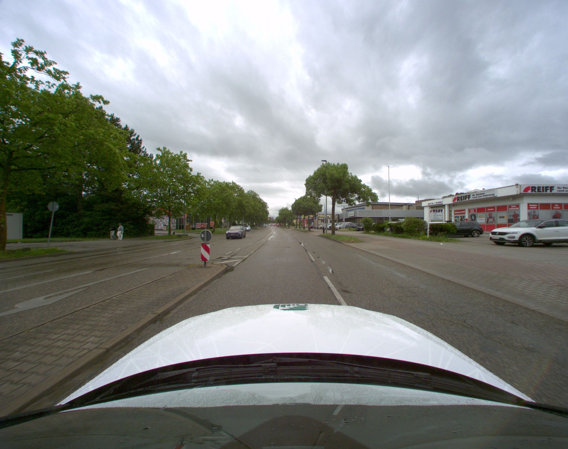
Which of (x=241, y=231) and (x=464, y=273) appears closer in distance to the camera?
(x=464, y=273)

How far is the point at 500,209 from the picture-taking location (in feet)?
74.9

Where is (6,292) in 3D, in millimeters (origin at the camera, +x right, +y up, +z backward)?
(-6953, -1694, -5244)

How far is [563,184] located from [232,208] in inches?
1823

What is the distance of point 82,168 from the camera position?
12.9 metres

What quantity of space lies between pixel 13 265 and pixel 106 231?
61.8 ft

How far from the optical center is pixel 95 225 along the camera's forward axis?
26.2 metres

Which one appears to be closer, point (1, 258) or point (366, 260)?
point (366, 260)

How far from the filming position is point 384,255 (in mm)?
10461

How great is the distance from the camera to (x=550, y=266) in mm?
6679

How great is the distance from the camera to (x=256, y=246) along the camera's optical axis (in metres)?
16.4

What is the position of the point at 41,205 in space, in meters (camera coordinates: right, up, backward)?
(-28.35, 2.00, -24.41)

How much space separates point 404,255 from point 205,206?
35630mm

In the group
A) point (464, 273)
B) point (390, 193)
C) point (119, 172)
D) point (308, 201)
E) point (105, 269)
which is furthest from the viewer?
point (308, 201)

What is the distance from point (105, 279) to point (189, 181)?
2262cm

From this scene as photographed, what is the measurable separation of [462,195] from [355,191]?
14548 millimetres

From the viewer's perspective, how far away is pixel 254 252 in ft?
40.7

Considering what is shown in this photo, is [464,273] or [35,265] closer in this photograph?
[464,273]

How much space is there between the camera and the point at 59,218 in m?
25.6

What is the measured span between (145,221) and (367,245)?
96.8ft

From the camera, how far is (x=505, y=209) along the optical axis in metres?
22.2

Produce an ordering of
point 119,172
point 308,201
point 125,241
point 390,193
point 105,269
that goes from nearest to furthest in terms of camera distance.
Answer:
point 105,269 < point 119,172 < point 125,241 < point 390,193 < point 308,201

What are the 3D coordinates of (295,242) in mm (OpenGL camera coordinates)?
(650, -1727, -19783)
